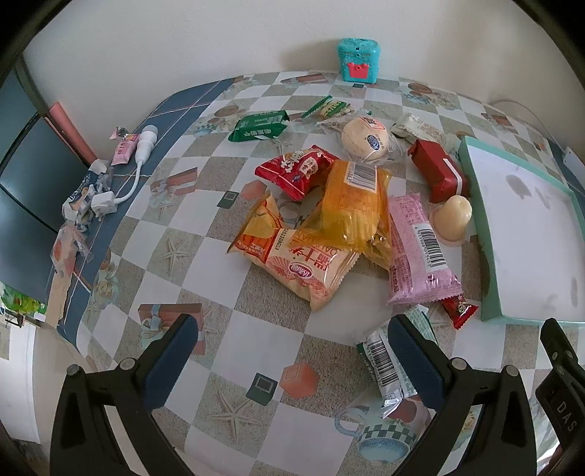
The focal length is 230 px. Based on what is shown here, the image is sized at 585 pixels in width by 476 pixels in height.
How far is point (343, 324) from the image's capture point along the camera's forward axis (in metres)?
0.173

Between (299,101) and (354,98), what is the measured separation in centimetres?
9.5

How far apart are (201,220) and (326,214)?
16.7 cm

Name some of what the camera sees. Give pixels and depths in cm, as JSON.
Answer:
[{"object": "pale jelly cup", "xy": [453, 218], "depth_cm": 16.5}, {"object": "red box", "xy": [437, 170], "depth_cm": 18.7}, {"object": "pink wrapper", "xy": [417, 249], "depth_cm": 15.0}, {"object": "yellow packet", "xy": [353, 205], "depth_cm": 13.9}, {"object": "orange-and-cream bag", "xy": [304, 267], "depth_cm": 16.6}]

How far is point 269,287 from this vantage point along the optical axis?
0.650 ft

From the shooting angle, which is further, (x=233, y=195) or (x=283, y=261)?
(x=233, y=195)

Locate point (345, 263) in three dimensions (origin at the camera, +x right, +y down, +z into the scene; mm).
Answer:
(42, 9, 173)

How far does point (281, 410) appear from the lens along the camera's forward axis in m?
0.149

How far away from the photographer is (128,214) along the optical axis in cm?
28.6

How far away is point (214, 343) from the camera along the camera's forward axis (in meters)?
0.183

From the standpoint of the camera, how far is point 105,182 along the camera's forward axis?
0.321 metres

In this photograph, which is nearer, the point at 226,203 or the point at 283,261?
the point at 283,261

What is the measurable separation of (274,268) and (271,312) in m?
0.041

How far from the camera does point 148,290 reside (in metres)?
0.220

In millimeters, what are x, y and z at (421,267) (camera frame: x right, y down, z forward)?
(96, 12, 145)

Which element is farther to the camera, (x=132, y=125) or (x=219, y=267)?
(x=132, y=125)

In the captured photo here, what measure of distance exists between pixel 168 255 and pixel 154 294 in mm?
49

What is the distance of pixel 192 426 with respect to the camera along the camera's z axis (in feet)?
0.483
